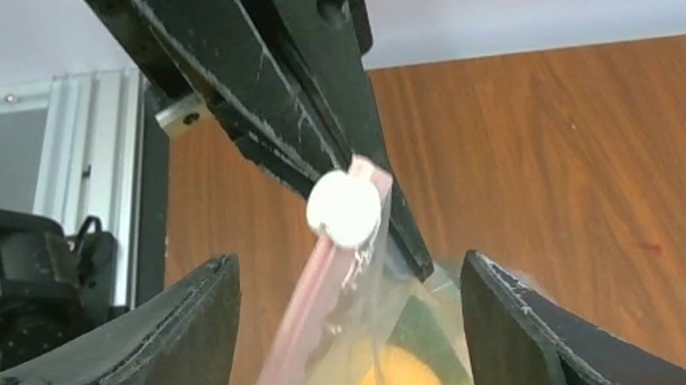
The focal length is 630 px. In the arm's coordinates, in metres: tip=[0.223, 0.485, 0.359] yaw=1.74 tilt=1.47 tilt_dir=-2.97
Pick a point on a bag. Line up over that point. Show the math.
Bag: pixel (362, 328)
Where the gripper would land: (349, 266)
Error right in the image ≈ 0.002 m
Error up in the image ≈ -0.007 m
Image right, in the arm's axes = (cos(yaw), sin(yaw)) = (cos(1.74), sin(1.74)) = (-0.168, 0.986)
Image up, in the arm's axes = (-sin(yaw), cos(yaw)) = (-0.986, -0.168)
Move = error right × image right + error up × image up = 0.002 × (-0.168, 0.986) + (-0.007) × (-0.986, -0.168) = (0.007, 0.003) m
Goal = tip + move = (0.223, 0.485) + (0.007, 0.003) = (0.230, 0.488) m
Distance to move = √(0.007² + 0.003²) = 0.008 m
Lined up to begin with (within 0.02 m)? 0.008 < 0.02, so yes
